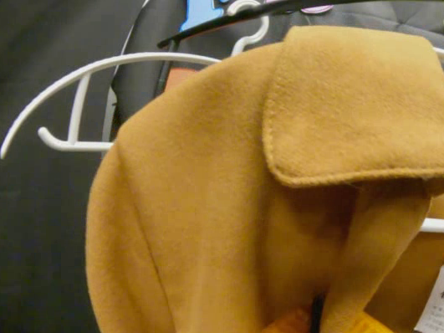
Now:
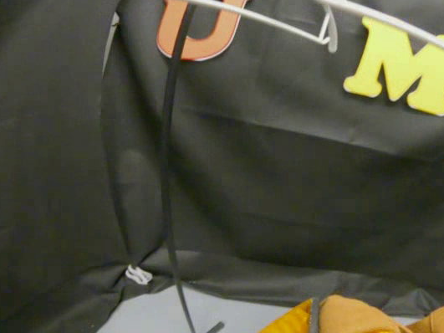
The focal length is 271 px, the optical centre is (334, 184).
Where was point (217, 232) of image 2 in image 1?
hidden
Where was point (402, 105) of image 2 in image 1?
hidden
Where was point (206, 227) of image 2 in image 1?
hidden
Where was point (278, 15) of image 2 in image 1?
hidden
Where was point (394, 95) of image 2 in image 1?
hidden
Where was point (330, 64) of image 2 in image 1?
hidden
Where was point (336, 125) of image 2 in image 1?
hidden
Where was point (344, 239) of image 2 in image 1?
out of view
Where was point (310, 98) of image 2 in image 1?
hidden
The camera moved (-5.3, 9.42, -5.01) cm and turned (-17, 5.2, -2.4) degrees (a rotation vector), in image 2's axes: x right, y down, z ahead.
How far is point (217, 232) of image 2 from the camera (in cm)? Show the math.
In image 1: hidden, so can't triangulate
Depth ≈ 93.2 cm
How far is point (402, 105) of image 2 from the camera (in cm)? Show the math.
In image 1: hidden, so can't triangulate
Depth ≈ 73.4 cm
